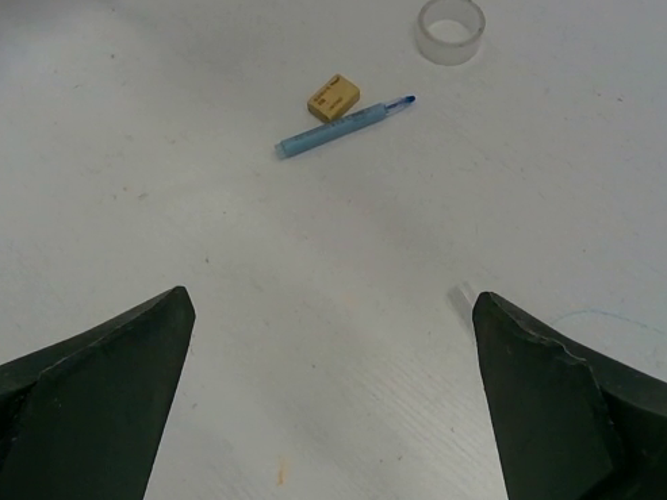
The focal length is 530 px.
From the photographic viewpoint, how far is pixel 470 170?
0.357 meters

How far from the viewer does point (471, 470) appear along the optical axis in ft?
0.948

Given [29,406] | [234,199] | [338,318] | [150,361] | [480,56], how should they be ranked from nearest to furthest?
[29,406] < [150,361] < [338,318] < [234,199] < [480,56]

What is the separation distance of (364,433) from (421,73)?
25.5cm

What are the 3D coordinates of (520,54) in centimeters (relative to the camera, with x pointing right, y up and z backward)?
(14.1, 14.7, -39.1)

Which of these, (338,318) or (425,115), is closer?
(338,318)

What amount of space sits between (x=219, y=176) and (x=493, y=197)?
0.606ft

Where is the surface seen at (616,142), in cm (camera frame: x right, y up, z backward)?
(19.8, 7.5, -36.1)

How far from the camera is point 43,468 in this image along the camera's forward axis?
0.268ft

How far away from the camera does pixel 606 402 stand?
7.5cm

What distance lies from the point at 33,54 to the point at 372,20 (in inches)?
10.30

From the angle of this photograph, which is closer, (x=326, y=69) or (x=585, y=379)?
(x=585, y=379)

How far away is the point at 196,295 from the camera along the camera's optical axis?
1.093 feet

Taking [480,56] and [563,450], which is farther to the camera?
[480,56]

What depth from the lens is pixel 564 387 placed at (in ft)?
0.288

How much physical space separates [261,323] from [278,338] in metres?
0.014

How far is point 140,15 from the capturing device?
0.419m

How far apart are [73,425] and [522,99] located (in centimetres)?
36.6

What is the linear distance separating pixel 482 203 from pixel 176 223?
20.2cm

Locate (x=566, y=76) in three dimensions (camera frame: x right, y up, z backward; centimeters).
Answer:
(17.2, 12.9, -38.3)

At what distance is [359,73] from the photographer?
390 millimetres

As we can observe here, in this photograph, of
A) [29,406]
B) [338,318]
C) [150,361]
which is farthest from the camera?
[338,318]

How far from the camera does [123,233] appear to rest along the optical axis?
35.1 centimetres
